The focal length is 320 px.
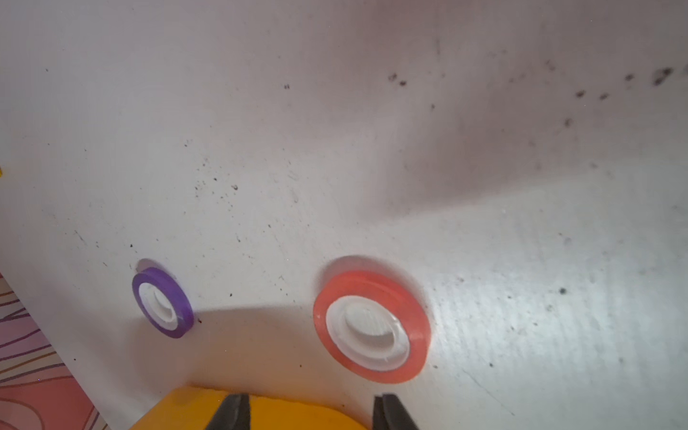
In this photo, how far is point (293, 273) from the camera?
0.539 ft

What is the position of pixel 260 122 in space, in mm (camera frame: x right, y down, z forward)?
(-37, -37, 139)

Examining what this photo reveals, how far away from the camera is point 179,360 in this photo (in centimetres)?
26.2

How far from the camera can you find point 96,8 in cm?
15.5

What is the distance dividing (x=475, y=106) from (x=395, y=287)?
7.2cm

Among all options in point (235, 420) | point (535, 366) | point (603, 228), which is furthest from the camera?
point (535, 366)

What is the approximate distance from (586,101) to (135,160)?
212mm

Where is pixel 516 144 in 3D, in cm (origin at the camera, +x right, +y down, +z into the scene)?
(5.2, -2.0, 10.3)

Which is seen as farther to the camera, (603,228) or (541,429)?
(541,429)

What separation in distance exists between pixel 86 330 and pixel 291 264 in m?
0.336

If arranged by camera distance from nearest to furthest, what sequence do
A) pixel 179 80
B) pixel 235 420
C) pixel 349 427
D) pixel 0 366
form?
pixel 235 420
pixel 179 80
pixel 349 427
pixel 0 366

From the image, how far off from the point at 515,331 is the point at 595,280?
1.25 inches

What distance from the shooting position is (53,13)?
0.169 m

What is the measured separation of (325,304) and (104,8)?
0.565ft

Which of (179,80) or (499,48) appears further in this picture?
(179,80)

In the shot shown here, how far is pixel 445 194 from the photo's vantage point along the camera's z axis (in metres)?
0.117

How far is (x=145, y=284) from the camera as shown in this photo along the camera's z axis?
0.233 metres

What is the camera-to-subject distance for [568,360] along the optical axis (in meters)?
0.120

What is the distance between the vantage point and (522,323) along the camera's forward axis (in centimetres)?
12.3

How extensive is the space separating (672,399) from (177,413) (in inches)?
10.91

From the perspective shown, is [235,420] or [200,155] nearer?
[235,420]

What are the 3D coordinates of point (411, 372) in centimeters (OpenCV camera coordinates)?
(3.0, 6.7, 14.6)

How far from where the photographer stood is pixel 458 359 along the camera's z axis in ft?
0.462
